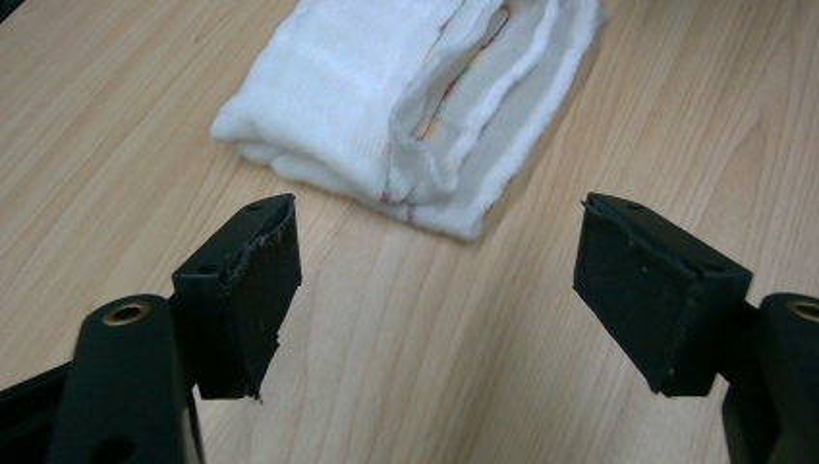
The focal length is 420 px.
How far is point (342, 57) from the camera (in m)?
0.190
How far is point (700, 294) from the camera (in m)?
0.067
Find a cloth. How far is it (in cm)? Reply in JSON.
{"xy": [396, 101], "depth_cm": 17.7}
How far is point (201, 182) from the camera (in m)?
0.212
